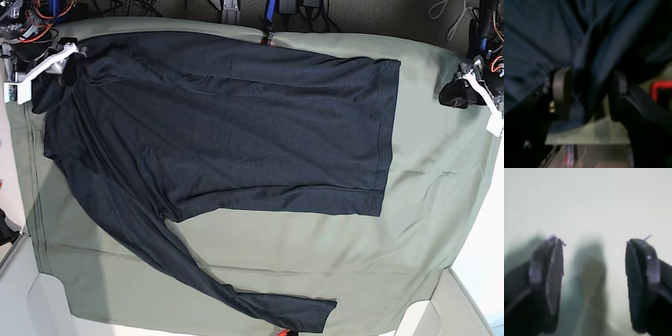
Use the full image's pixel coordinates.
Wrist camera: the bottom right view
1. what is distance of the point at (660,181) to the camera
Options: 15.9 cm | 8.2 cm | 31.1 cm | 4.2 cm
15.9 cm
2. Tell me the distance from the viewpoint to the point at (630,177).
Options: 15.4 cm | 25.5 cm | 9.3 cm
15.4 cm
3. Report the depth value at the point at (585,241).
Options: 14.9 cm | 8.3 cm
14.9 cm
